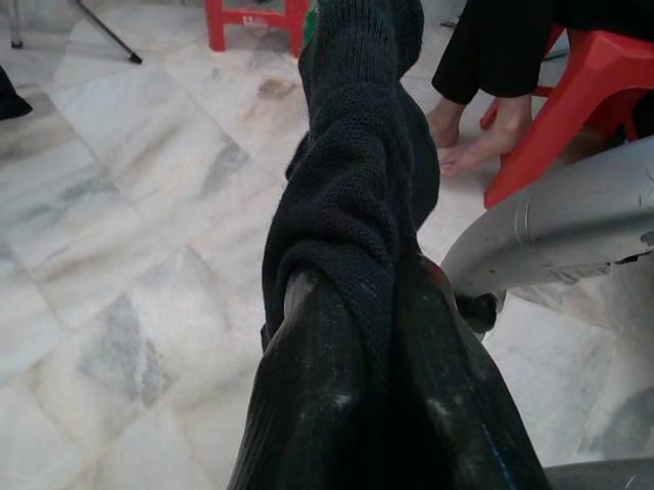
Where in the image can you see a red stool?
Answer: (572, 102)
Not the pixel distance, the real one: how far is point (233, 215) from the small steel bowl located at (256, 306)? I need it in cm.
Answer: I'd need a view that shows the small steel bowl, and this one doesn't.
